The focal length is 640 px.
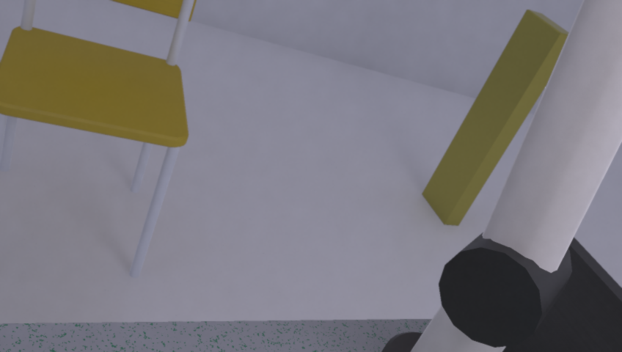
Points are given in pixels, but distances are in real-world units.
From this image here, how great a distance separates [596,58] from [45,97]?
1.259 meters

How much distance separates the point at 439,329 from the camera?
24.44 inches

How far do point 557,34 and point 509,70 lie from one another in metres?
0.230

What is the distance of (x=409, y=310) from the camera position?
206.0 centimetres

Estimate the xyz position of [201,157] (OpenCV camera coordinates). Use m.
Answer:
(-0.400, -0.068, 2.343)

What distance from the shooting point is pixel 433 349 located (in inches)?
24.67

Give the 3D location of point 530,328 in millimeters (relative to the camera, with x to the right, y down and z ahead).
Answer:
(186, 129, 544)

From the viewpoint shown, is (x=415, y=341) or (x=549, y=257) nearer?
(x=549, y=257)

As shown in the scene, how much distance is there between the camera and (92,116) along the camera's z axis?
1.447 m

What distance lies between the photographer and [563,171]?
513 mm

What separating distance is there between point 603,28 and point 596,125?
0.238ft

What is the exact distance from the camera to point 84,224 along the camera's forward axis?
183.1cm

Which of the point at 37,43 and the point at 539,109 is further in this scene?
the point at 37,43

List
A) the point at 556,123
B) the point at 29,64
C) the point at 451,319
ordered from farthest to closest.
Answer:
the point at 29,64
the point at 451,319
the point at 556,123

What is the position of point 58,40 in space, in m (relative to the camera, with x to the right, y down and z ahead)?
(-0.661, -0.354, 1.680)

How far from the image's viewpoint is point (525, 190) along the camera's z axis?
0.536 metres

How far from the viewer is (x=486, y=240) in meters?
0.568

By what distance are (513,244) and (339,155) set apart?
221.3cm

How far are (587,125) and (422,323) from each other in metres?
0.372

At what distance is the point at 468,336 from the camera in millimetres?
580

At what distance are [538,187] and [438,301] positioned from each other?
170.1 cm

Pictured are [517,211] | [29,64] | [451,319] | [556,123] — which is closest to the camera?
[556,123]

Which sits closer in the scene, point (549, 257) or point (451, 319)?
point (549, 257)
